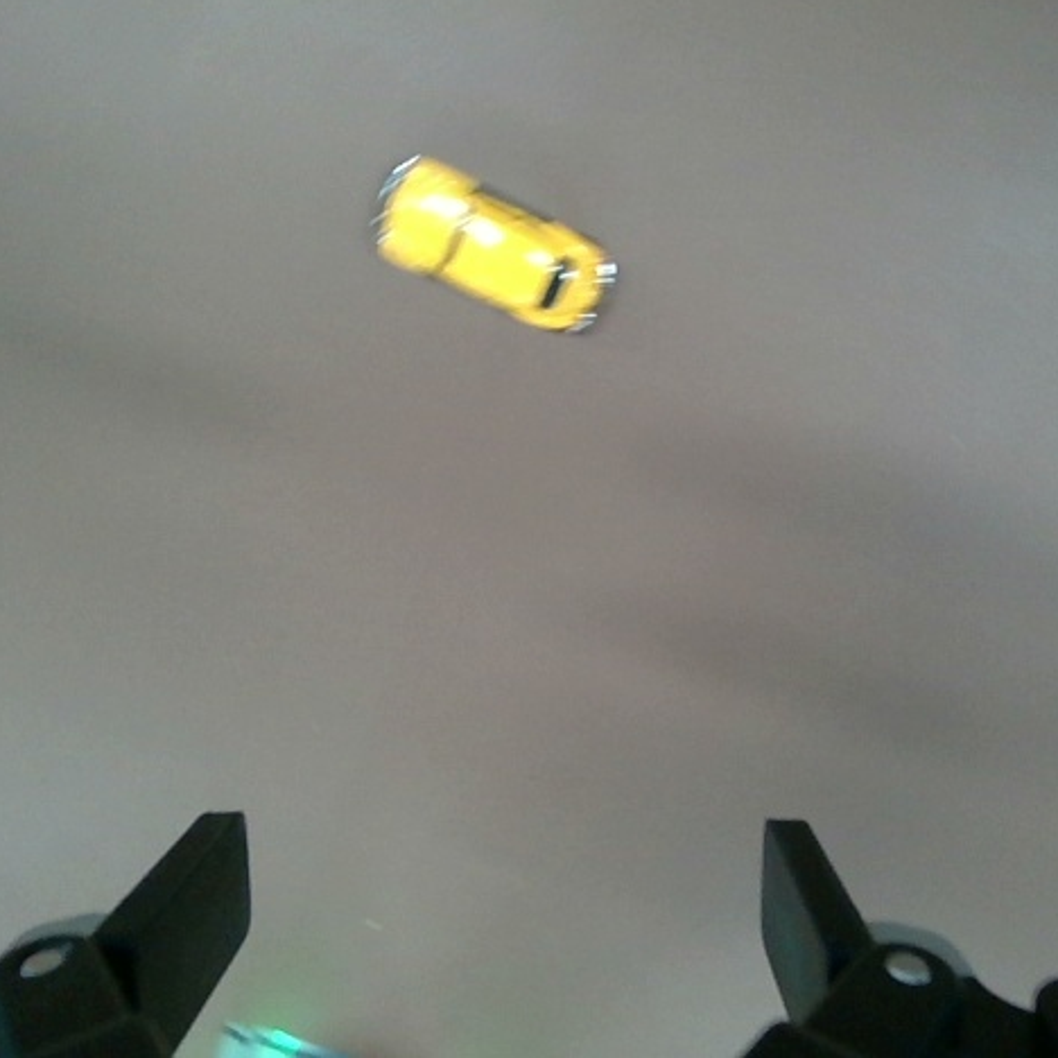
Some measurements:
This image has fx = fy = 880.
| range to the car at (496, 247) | 15.6 in |
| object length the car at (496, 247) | 4.8 in |
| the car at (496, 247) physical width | 1.9 in |
